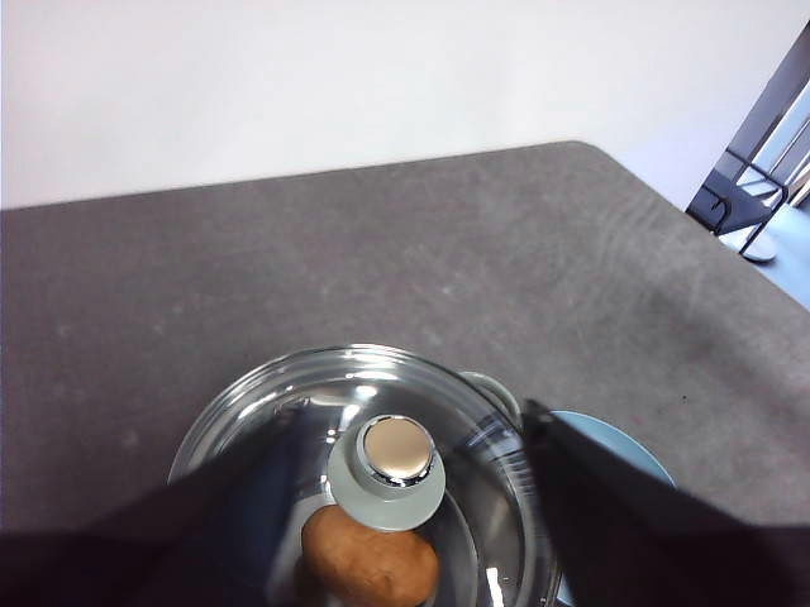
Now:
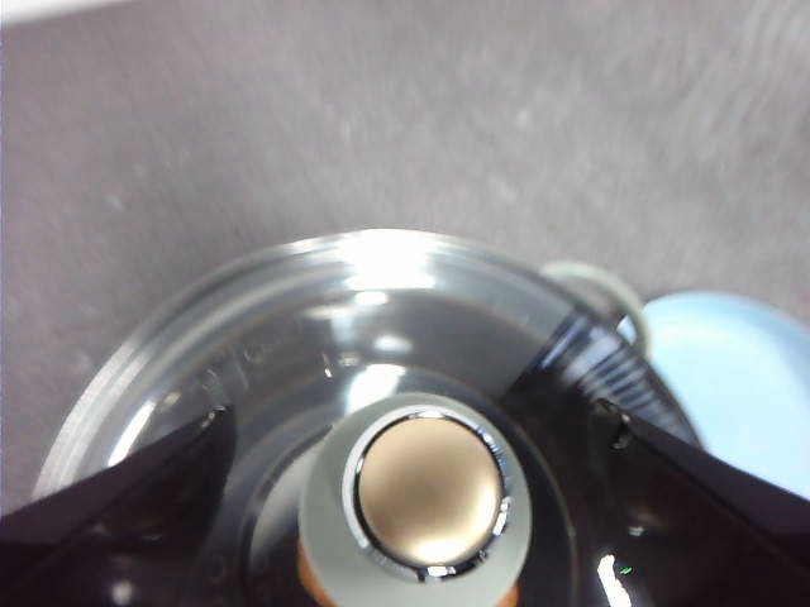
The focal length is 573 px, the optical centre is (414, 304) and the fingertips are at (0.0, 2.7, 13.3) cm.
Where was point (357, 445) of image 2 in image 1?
[362, 429]
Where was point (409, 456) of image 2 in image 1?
[389, 433]
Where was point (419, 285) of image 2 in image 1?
[387, 377]
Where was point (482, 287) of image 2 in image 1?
[426, 382]
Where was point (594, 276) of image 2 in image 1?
[492, 382]
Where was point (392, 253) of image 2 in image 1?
[371, 357]
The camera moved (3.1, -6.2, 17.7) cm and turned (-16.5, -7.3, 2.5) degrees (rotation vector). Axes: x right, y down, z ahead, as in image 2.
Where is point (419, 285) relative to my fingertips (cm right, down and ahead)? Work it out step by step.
In image 1: (387, 377)
Lens distortion: small
Without the rotation = (387, 377) rotated by (16.5, 7.3, -2.5) degrees = (460, 210)
Disparity in y = 210 - 285 = -75 px
Pixels from centre = 210 - 304 = -94 px
Depth = (focal length × move down - pixels from centre × move ahead) / disparity = (573 × (-6.2) - (-94) × 17.7) / (-75) = (-3552.6 - (-1663.8)) / (-75) = -1888.8 / (-75) = 25.2 cm
Right of the camera = (x - centre x) × depth / focal length = (419 - 414) × 25.2 / 573 = 0.2 cm
Down from the camera = (y - centre y) × depth / focal length = (285 - 304) × 25.2 / 573 = -0.8 cm
From the fingertips = (right, down, depth) - fingertips = (0.2, -0.8, 25.2) - (0.0, 2.7, 13.3) = (0.2, -3.5, 11.9) cm
If I closed now, would that point be between the fingertips? no
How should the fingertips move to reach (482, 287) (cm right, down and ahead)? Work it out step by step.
In image 1: (426, 382)
Lens distortion: small
Without the rotation = (426, 382) rotated by (16.5, 7.3, -2.5) degrees = (500, 213)
Disparity in y = 213 - 287 = -74 px
Pixels from centre = 213 - 304 = -91 px
Depth = (focal length × move down - pixels from centre × move ahead) / disparity = (573 × (-6.2) - (-91) × 17.7) / (-74) = (-3552.6 - (-1610.7)) / (-74) = -1941.9 / (-74) = 26.2 cm
Right of the camera = (x - centre x) × depth / focal length = (482 - 414) × 26.2 / 573 = 3.1 cm
Down from the camera = (y - centre y) × depth / focal length = (287 - 304) × 26.2 / 573 = -0.8 cm
From the fingertips = (right, down, depth) - fingertips = (3.1, -0.8, 26.2) - (0.0, 2.7, 13.3) = (3.1, -3.5, 12.9) cm
If I closed now, would that point be between the fingertips? no
